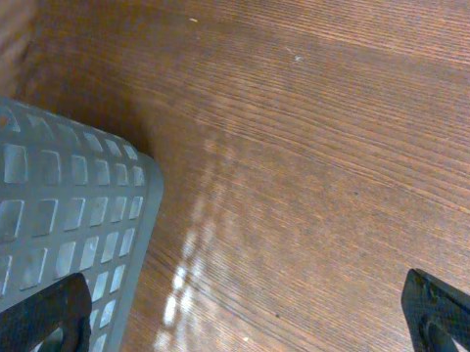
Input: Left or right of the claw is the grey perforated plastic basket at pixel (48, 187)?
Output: Left, judging by the image.
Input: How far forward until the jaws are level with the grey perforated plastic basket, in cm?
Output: Roughly 10.6 cm.
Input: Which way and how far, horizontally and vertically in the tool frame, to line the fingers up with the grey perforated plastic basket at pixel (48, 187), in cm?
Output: It's 12.6 cm to the left and 2.2 cm down in the gripper's frame.
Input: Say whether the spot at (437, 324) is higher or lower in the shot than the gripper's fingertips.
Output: In the shot, the spot at (437, 324) appears lower than the gripper's fingertips.
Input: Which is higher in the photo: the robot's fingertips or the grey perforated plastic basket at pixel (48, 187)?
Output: In the photo, the grey perforated plastic basket at pixel (48, 187) appears higher than the robot's fingertips.
